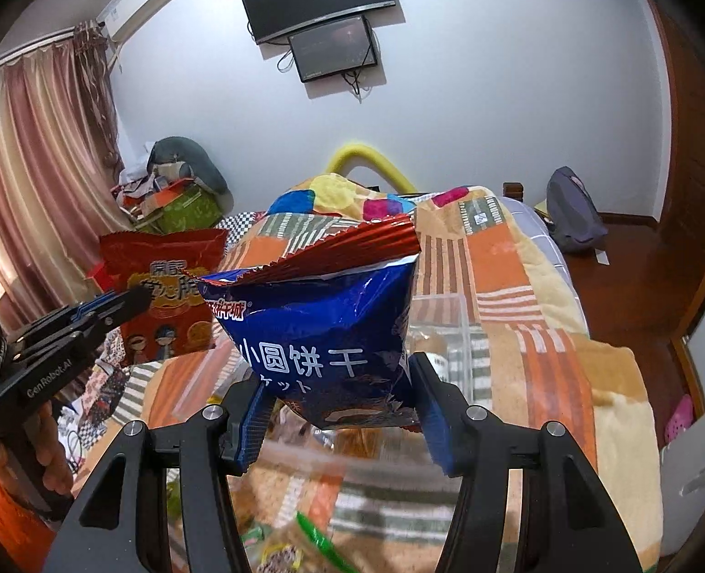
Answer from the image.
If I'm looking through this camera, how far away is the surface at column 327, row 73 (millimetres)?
1068 millimetres
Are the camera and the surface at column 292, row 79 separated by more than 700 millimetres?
Yep
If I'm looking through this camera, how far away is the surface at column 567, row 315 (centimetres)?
34.5 centimetres
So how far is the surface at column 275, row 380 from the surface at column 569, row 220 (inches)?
60.2 inches
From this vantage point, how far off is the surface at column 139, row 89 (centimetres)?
117.9 centimetres
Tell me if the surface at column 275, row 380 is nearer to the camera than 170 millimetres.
Yep
